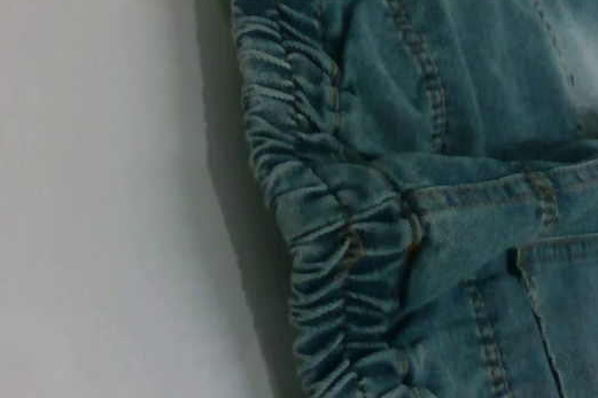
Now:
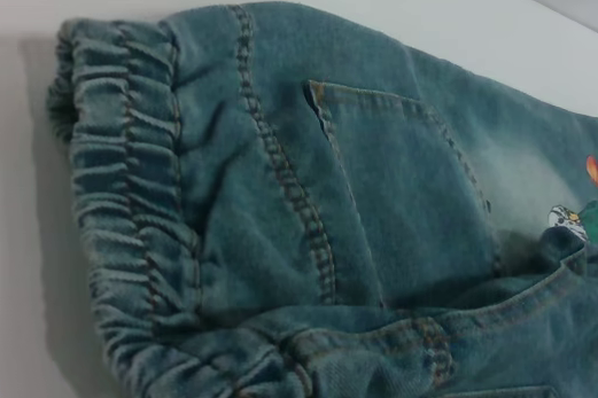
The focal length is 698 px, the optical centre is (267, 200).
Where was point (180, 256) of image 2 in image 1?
[322, 82]
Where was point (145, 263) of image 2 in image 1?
[291, 84]
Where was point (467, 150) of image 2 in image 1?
[556, 25]
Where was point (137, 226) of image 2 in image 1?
[285, 51]
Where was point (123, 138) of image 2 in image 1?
out of view
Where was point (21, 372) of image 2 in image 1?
[193, 166]
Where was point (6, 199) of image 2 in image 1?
[171, 17]
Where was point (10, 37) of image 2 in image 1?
out of view
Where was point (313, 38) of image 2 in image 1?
out of view
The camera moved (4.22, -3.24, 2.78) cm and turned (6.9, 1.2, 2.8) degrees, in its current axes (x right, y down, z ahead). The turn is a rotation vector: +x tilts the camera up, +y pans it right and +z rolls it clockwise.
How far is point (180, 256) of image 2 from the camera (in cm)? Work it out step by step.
Match in image 1: (322, 82)
Lens distortion: small
Without the rotation = (322, 82) rotated by (-6.9, -1.2, -2.8) degrees = (303, 165)
Shift in x = 303 - 180 = 123 px
Pixels from centre = 303 - 267 = 36 px
Depth = (focal length * move right - pixels from centre * move ahead) / shift = (698 * 4.22 - 36 * 2.78) / 123 = (2945.56 - 100.08) / 123 = 2845.48 / 123 = 23.1 cm
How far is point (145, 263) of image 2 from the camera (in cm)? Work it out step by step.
Match in image 1: (291, 84)
Lens distortion: small
Without the rotation = (291, 84) rotated by (-6.9, -1.2, -2.8) degrees = (273, 168)
Shift in x = 273 - 145 = 128 px
Pixels from centre = 273 - 267 = 6 px
Depth = (focal length * move right - pixels from centre * move ahead) / shift = (698 * 4.22 - 6 * 2.78) / 128 = (2945.56 - 16.68) / 128 = 2928.88 / 128 = 22.9 cm
